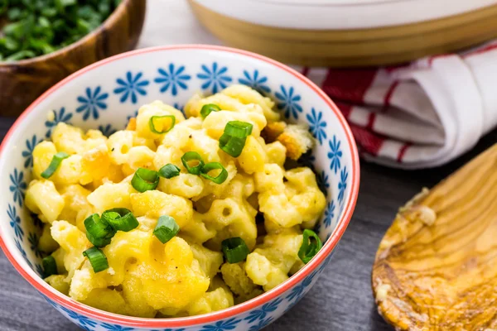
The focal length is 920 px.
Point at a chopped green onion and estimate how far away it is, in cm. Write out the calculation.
Position in the image: (120, 219)
Opposite edges: (102, 213), (138, 224)
Size in pixels = √((138 - 102)² + (224 - 213)²) = 38 px
Real size ≈ 1.4 cm
Distance = focal length × real size / size in pixels = 920 × 1.4 / 38 = 33.9 cm
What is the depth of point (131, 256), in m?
0.335
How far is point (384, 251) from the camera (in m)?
0.396
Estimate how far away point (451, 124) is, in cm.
43.8
